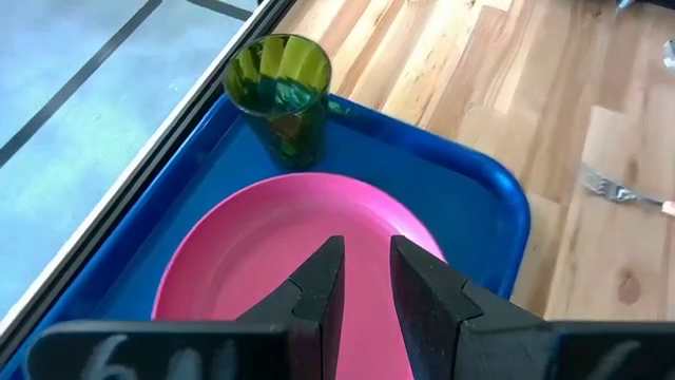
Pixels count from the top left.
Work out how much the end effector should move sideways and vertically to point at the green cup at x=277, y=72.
left by 2.8 inches, up by 2.1 inches
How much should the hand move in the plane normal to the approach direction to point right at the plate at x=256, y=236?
left by 3.5 inches, down by 3.7 inches
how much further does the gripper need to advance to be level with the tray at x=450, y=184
around 9.8 inches
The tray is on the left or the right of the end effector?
right
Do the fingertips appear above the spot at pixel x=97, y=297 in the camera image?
yes
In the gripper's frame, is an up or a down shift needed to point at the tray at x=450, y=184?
down
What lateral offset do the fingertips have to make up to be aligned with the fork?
right by 10.6 inches
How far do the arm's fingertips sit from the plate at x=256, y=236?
around 9.2 inches
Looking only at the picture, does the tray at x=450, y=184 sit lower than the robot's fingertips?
no
